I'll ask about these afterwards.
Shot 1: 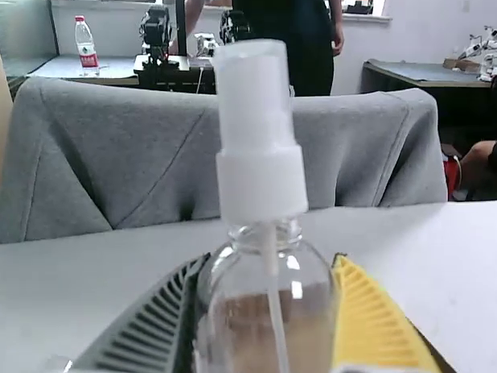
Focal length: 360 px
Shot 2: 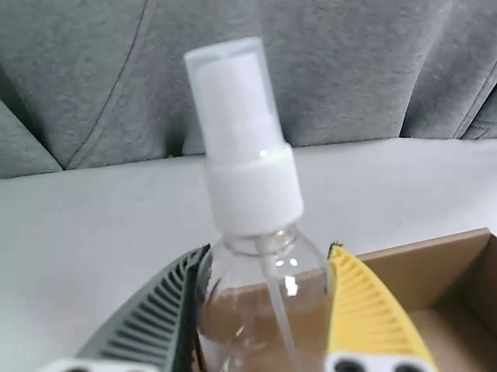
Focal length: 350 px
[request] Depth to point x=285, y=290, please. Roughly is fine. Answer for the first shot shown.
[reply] Close to 0.10 meters.
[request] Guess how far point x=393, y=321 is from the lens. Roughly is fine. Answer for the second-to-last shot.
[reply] About 0.09 meters from the camera.
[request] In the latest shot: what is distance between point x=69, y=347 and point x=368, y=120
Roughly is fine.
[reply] I get 0.27 meters.
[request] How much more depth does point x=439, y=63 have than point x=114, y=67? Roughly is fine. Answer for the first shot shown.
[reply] Point x=439, y=63 sits 0.58 meters further back.
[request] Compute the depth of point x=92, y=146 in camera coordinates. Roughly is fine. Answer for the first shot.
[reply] It's roughly 0.38 meters from the lens.
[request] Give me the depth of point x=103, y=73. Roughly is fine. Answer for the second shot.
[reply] I'd say 0.23 meters.
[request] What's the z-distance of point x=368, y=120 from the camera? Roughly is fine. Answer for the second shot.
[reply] It's about 0.31 meters away.
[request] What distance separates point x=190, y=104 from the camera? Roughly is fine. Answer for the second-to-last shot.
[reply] Close to 0.37 meters.
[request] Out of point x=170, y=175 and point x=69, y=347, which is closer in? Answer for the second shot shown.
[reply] Point x=69, y=347 is closer.
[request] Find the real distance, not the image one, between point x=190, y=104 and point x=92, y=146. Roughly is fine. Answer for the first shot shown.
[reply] Estimated: 0.11 meters.
